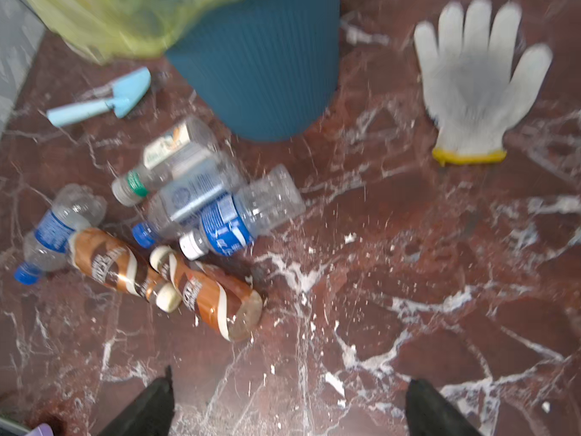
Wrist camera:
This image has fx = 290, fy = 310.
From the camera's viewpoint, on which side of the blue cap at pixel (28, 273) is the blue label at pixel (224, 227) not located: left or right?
left
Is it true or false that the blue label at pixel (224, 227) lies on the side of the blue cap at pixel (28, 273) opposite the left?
true
